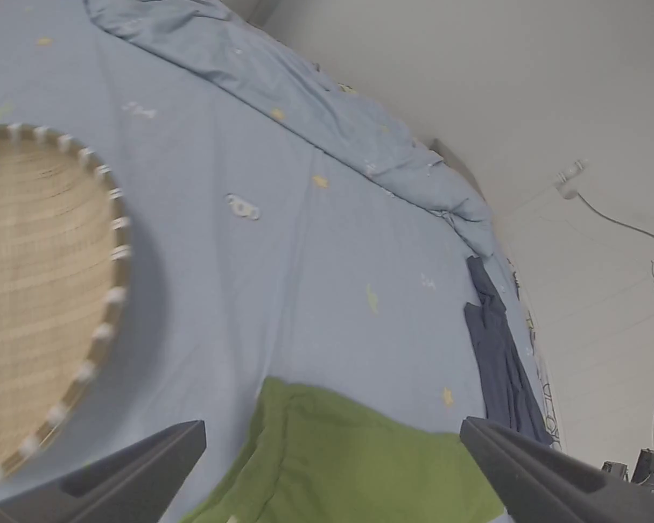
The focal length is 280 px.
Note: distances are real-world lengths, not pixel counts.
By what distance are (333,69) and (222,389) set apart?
5.178ft

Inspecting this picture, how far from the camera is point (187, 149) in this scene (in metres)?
0.356

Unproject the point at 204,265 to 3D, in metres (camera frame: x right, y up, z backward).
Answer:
(-0.132, -0.002, -0.288)

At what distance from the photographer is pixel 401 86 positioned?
1357 mm

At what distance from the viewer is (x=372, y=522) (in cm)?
20.1

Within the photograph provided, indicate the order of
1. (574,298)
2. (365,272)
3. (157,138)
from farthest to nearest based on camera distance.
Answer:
(574,298) > (365,272) > (157,138)

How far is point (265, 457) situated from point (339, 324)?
199 millimetres

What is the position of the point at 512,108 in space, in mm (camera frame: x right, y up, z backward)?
(1055, 909, -1332)

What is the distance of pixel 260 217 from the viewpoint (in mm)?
374

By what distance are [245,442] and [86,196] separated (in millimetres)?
260

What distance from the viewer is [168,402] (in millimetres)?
198

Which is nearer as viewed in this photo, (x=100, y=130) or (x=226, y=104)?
(x=100, y=130)

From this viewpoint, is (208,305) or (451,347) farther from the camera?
(451,347)

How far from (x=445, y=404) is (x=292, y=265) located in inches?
13.52

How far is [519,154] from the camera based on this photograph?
1356 millimetres

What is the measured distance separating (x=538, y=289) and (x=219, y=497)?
124.7 centimetres

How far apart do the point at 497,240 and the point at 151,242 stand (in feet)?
4.255

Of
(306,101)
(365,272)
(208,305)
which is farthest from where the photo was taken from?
(306,101)

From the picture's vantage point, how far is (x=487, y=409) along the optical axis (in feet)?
1.558

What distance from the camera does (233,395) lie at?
9.22 inches

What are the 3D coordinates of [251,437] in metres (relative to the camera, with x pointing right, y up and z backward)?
(-0.066, -0.150, -0.206)

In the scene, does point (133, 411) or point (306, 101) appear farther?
point (306, 101)

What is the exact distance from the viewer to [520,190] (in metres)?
1.248
